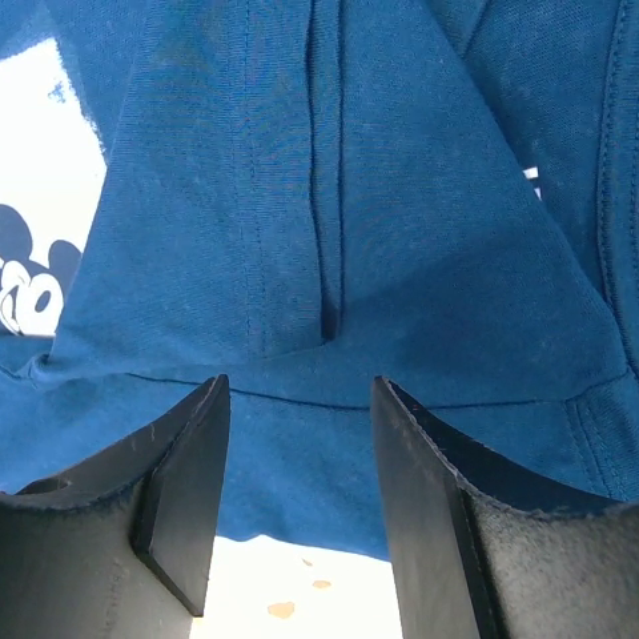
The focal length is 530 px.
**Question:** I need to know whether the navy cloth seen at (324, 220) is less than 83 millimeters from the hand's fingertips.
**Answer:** Yes.

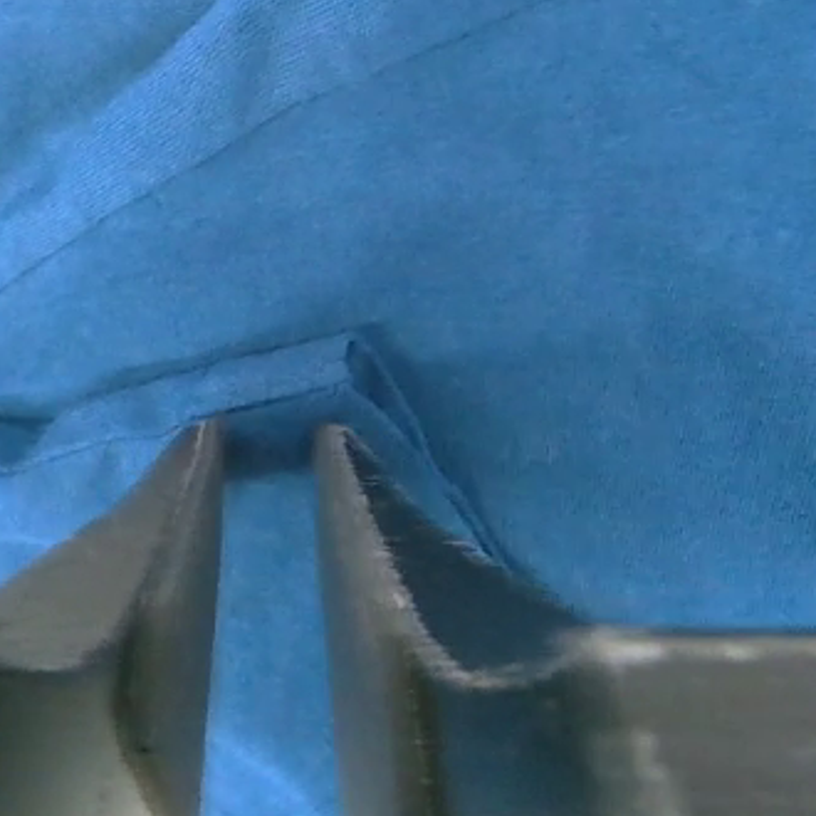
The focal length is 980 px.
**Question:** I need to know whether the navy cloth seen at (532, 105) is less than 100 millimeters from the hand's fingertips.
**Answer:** Yes.

